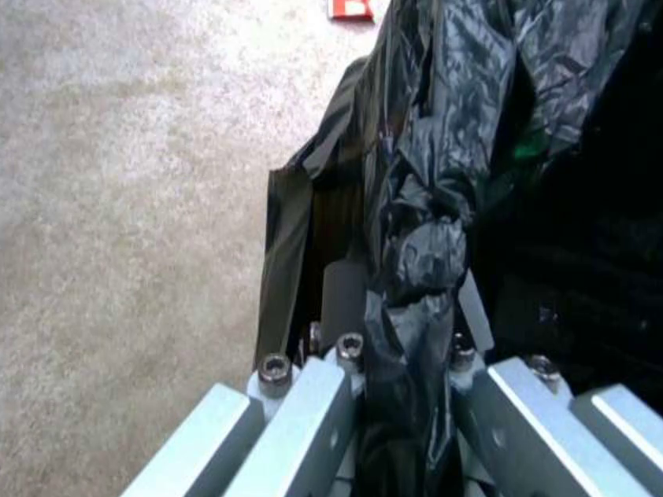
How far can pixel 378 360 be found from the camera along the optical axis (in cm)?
9.2

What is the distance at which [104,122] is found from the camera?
490 millimetres

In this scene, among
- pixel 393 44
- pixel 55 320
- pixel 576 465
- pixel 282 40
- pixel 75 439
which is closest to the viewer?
pixel 576 465

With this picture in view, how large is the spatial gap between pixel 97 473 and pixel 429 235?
33.7cm

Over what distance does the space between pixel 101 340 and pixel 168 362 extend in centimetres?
6.2

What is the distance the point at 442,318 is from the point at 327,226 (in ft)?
0.217

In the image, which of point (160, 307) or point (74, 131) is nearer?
point (160, 307)

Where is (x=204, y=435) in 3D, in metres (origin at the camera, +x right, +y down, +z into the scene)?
(-0.025, 0.028, 0.076)

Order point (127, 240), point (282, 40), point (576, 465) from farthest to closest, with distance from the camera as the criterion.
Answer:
point (282, 40)
point (127, 240)
point (576, 465)

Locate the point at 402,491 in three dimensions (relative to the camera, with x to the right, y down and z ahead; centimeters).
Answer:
(1.7, 4.2, 8.8)

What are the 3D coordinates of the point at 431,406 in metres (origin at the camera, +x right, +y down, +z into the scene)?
(0.024, 0.028, 0.090)

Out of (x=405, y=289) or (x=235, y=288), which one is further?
(x=235, y=288)

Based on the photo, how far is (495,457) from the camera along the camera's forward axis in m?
0.086

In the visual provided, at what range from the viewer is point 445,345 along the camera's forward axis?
0.304 ft

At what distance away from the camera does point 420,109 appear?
102 mm

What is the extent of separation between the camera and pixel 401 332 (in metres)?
0.092

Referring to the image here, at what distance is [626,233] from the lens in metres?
0.179

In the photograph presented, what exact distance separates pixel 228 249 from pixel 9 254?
0.206 meters

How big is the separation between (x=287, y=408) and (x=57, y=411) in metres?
0.341

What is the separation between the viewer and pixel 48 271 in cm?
38.2

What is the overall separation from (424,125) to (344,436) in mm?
62

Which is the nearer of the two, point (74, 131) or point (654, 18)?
point (654, 18)

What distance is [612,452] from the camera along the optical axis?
0.236 feet
